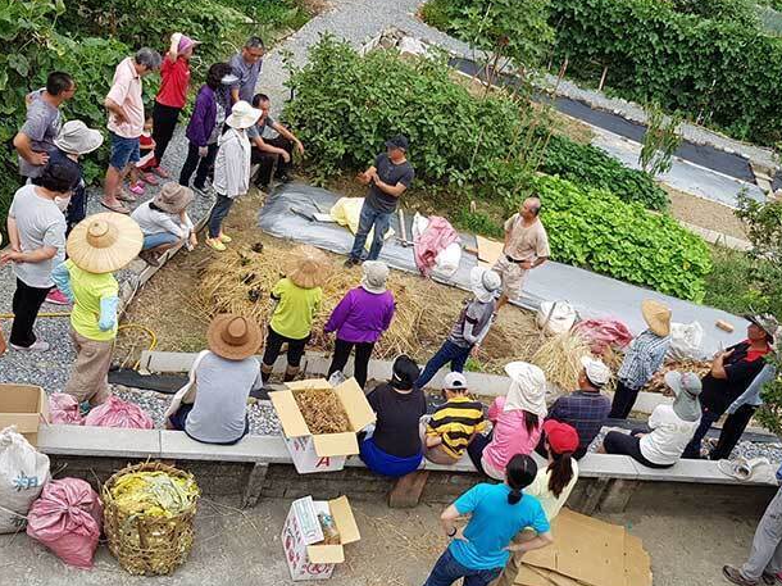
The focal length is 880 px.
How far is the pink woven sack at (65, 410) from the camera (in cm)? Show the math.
Endpoints: (47, 411), (81, 411)
Real span ≈ 22.5 cm
Span in pixels = 81 - 47 = 34 px
Depth = focal length * real span / span in pixels = 880 * 22.5 / 34 = 582.4 cm
